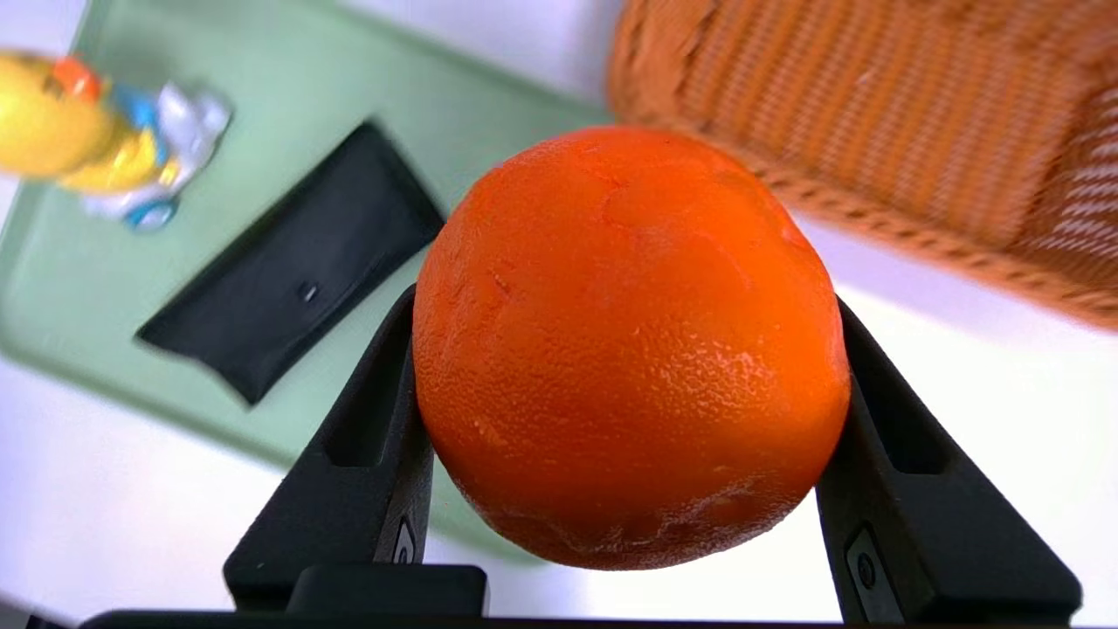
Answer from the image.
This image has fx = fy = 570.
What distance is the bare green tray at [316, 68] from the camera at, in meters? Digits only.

0.339

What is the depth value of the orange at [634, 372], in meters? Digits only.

0.072

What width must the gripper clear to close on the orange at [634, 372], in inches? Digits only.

2.5

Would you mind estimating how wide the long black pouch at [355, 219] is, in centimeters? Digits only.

6.6

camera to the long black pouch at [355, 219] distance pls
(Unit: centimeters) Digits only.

30.6

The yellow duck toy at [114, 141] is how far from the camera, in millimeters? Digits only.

277

